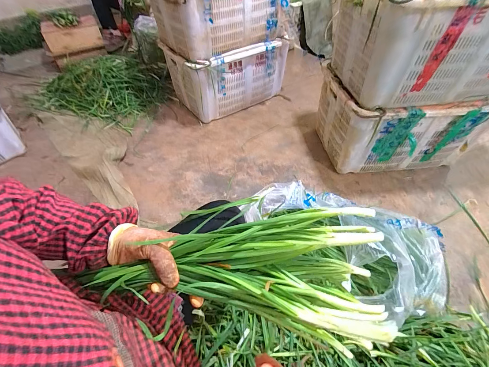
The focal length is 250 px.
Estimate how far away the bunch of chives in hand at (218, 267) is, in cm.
32.0
